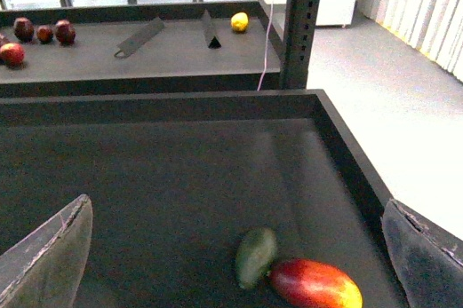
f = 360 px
Operator: How far off are the gripper fingertips from the elongated red fruit?
A: 0.86 m
B: 0.42 m
Robot: B
